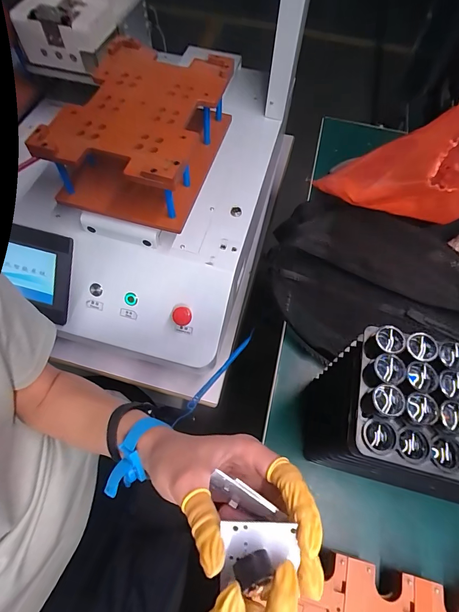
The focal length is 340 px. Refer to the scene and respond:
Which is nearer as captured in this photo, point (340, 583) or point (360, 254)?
point (340, 583)

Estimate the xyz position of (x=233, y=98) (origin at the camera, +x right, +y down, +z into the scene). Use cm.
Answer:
(0.8, -44.7, 73.0)

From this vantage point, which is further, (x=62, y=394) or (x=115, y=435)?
(x=62, y=394)

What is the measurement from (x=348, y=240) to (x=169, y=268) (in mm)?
262

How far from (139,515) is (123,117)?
0.553 meters

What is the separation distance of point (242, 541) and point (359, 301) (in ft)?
1.075

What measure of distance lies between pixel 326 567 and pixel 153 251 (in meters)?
0.434

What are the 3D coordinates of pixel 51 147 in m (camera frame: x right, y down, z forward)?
(-0.216, -0.192, 0.411)

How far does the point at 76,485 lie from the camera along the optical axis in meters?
0.451

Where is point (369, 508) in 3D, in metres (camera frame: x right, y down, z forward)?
(0.150, 0.216, 0.363)

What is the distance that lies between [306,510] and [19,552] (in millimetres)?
370

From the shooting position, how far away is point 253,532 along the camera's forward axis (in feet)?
0.663

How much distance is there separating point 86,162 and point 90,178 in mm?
23

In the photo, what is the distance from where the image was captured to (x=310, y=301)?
451 mm

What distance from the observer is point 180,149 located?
44.1 cm

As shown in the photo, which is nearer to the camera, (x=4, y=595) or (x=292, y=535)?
(x=292, y=535)

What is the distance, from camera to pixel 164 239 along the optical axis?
0.514 meters

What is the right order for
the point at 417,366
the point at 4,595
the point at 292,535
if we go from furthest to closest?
the point at 4,595
the point at 417,366
the point at 292,535

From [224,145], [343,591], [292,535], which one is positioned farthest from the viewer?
[224,145]

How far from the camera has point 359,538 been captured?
35.2 centimetres

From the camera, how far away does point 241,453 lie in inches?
9.85

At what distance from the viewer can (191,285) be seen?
0.517 meters

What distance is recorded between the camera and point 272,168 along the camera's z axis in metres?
0.866
